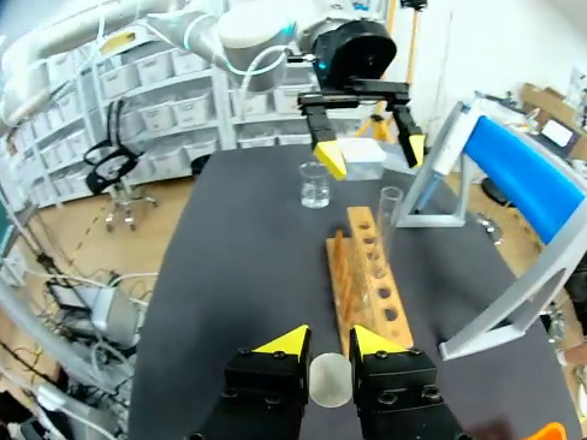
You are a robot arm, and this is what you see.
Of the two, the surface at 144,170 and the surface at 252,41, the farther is the surface at 144,170.
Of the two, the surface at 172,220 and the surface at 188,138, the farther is the surface at 188,138.
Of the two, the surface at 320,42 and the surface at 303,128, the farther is the surface at 303,128.
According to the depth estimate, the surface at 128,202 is 6.1 ft from the camera.
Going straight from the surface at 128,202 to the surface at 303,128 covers 5.5 ft.
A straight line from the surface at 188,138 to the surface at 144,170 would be 1.6 ft long.
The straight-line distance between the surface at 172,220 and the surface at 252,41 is 5.7 ft.
